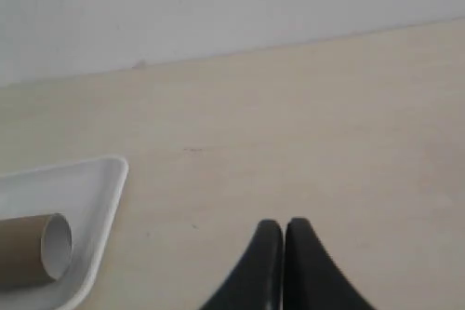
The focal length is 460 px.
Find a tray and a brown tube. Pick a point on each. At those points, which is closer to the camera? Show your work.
Tray: pixel (82, 190), depth ≈ 44.8 cm
Brown tube: pixel (31, 247), depth ≈ 33.1 cm
Comparison: 33.1 < 44.8
Closer: brown tube
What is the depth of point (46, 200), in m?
0.443
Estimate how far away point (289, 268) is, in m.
0.094
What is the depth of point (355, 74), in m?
0.568
